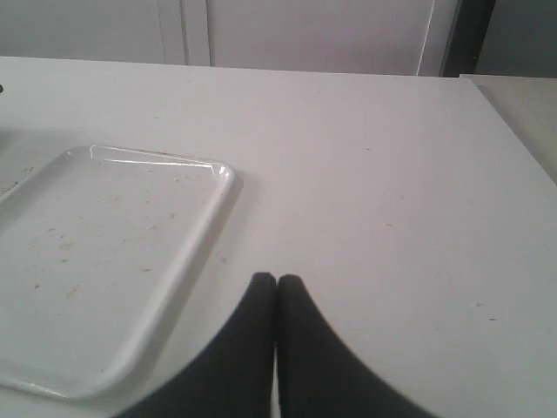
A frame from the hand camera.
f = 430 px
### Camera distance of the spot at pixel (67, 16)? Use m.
About 0.835 m.

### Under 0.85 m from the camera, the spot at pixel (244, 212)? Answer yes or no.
Yes.

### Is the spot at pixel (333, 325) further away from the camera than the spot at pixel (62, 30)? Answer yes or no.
No.

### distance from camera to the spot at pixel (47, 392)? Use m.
About 0.253 m.

